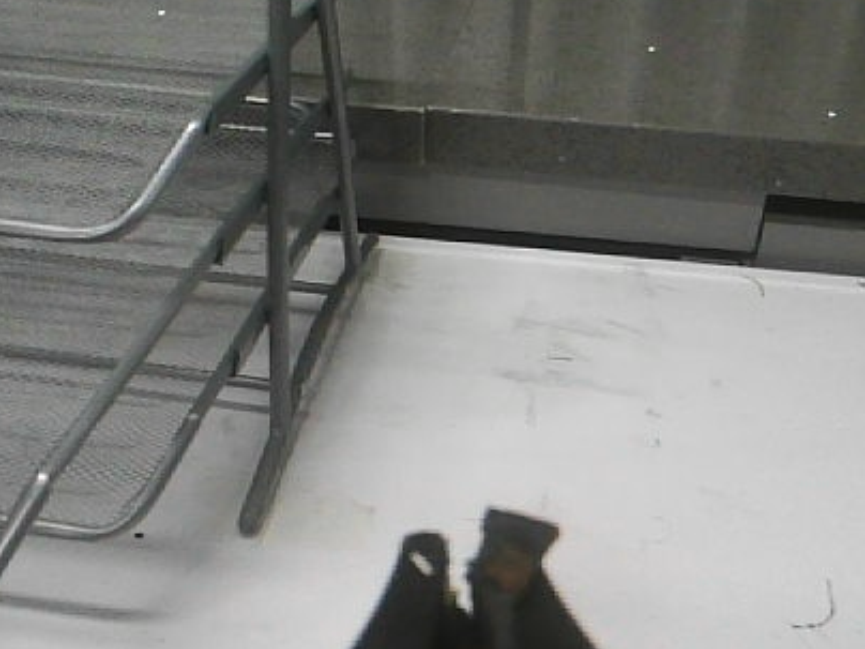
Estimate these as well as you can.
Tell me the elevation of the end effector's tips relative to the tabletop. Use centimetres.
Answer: about 24.5 cm
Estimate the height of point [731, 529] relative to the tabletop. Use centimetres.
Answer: about 0.0 cm
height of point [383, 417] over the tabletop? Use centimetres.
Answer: about 0.0 cm
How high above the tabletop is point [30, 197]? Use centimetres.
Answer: about 15.8 cm
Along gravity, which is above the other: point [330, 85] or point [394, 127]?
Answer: point [330, 85]
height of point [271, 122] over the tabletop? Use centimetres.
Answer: about 16.2 cm
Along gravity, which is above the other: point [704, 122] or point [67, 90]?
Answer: point [67, 90]
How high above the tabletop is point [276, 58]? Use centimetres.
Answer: about 18.8 cm
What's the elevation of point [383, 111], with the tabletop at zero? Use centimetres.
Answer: about 9.2 cm
